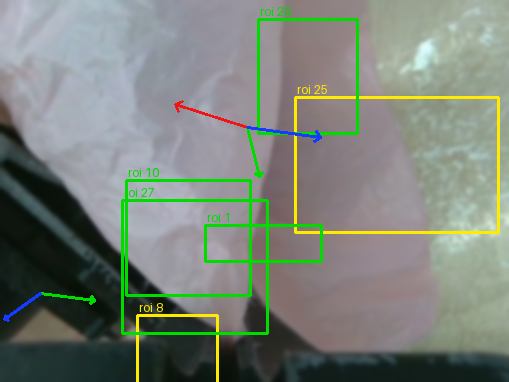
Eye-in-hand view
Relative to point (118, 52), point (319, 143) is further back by 12.8 cm.
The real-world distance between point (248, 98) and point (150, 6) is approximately 3.7 cm.
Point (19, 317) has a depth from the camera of 16.0 cm.
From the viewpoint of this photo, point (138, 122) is 11.6 cm away.
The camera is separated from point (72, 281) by 16.0 cm.
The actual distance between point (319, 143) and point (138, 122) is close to 14.8 cm.
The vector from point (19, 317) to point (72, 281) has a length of 2.6 cm.
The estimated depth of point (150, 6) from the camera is 12.2 cm.
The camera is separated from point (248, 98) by 12.7 cm.
